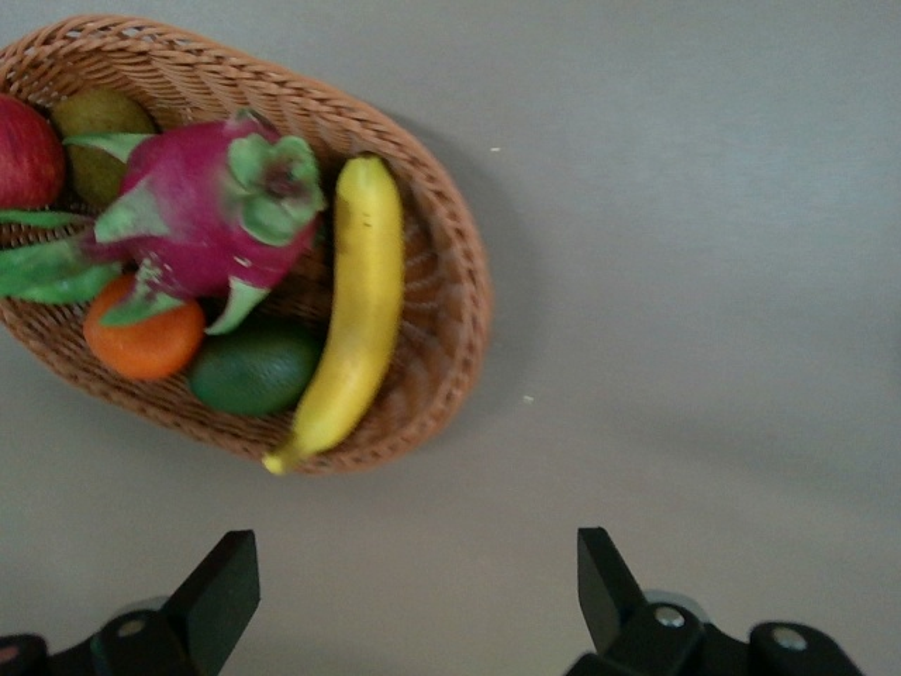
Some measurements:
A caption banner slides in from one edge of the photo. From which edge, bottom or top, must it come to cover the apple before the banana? top
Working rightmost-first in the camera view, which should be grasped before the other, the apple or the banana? the banana
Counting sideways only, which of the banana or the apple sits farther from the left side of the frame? the banana
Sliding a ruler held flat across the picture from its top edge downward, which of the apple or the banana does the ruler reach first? the apple
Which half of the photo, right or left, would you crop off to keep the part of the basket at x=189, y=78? right
